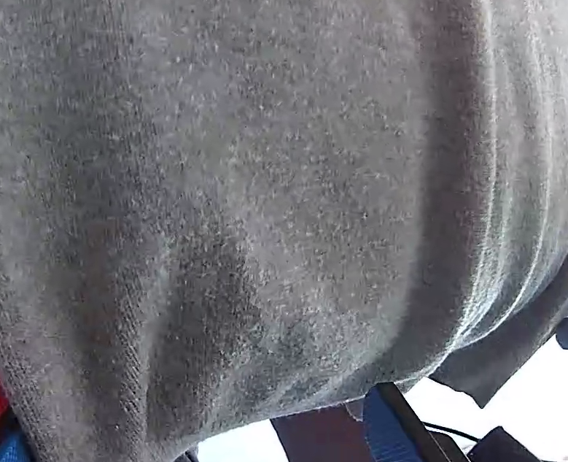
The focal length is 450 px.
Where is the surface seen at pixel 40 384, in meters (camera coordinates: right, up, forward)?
(-0.049, -0.031, 0.078)

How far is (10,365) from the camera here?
0.074 metres

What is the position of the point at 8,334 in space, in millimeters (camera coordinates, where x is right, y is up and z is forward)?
(-53, -20, 73)

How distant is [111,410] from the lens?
89mm

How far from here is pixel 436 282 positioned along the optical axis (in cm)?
12.6

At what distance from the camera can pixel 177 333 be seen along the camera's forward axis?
95mm

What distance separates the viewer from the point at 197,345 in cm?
9.6

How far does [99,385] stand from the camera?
0.087 meters

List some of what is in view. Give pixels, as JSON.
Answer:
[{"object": "garment", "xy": [222, 117]}]

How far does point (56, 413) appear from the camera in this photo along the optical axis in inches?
3.17

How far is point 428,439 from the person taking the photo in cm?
8.8
